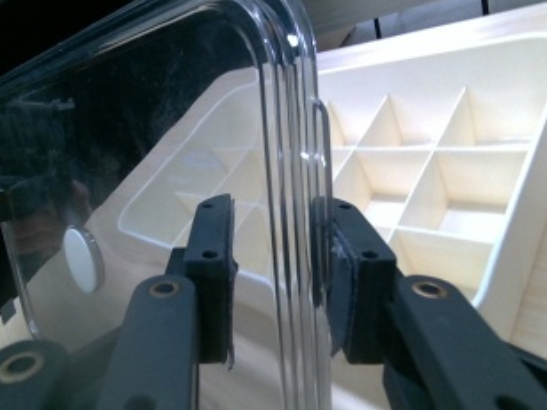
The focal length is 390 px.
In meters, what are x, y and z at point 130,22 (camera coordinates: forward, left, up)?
(0.141, 0.054, 0.069)

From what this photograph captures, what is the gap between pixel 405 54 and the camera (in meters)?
0.44

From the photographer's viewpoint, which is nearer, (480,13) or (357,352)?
(357,352)

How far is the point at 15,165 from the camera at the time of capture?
264mm

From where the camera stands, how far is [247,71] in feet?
0.43

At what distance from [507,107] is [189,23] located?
23.2 centimetres

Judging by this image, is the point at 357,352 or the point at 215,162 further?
the point at 215,162

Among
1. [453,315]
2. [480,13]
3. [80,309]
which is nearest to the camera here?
[453,315]

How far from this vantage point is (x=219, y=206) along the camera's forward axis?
10.4 cm

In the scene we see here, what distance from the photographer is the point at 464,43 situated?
0.40 metres

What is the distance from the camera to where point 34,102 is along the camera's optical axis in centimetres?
23.2

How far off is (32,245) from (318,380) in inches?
10.31

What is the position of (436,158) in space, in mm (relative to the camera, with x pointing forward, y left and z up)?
(252, -101, 29)

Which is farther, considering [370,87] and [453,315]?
[370,87]

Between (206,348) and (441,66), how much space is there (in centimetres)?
26.4

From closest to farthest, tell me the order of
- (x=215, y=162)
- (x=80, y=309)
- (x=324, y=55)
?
(x=215, y=162) → (x=80, y=309) → (x=324, y=55)

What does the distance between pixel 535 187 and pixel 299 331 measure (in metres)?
0.16

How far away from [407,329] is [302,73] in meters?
0.06

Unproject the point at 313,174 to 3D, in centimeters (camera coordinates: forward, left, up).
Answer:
(9.1, -0.9, 0.7)

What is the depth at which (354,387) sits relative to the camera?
0.22 m

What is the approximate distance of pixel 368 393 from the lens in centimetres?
21.5

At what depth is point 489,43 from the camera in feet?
0.81

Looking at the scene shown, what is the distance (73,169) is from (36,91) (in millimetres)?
53
